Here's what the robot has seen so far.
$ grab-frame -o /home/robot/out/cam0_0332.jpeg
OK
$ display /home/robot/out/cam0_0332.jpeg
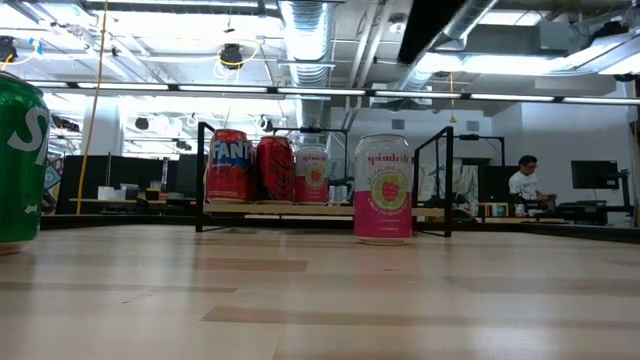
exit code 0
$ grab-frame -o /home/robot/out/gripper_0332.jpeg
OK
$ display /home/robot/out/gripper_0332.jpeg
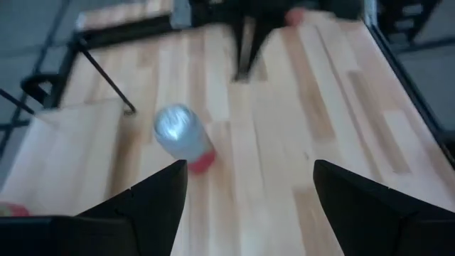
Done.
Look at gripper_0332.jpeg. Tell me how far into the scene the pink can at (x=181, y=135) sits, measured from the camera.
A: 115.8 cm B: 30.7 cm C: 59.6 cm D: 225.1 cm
B: 30.7 cm
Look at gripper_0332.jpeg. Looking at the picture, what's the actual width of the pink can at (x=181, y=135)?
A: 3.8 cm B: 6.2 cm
B: 6.2 cm
